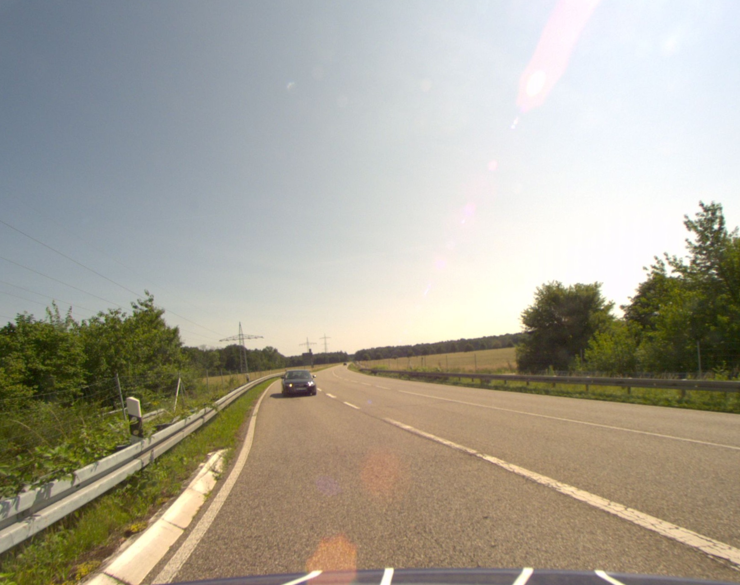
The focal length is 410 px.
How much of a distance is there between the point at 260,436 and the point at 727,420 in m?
11.8

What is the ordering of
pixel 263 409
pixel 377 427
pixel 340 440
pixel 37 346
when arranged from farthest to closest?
pixel 263 409
pixel 37 346
pixel 377 427
pixel 340 440

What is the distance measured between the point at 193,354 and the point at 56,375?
43.4 ft

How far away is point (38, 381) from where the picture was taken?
465 inches

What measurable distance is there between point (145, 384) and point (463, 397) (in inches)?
626

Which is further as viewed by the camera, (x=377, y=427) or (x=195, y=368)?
(x=195, y=368)

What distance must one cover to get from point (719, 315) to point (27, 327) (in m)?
25.4

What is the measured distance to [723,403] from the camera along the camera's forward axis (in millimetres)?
11134

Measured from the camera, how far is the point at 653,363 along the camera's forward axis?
2003 centimetres

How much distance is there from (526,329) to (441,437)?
85.4ft

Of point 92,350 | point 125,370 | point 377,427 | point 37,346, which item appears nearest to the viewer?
point 377,427

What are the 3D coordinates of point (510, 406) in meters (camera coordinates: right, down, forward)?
(5.25, 4.25, 14.59)

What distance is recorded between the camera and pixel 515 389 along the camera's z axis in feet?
64.3

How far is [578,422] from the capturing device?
10258 millimetres

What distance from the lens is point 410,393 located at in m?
22.3

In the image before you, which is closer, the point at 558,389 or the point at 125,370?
the point at 558,389

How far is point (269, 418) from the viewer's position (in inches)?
522

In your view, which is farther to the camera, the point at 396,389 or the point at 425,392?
the point at 396,389

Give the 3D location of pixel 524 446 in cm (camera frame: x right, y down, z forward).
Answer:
(304, 302, 754)

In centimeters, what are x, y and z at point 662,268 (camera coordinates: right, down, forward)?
(1627, -126, 2261)

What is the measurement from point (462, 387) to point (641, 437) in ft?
54.9

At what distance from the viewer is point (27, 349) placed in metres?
12.9

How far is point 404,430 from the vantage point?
9.65 metres
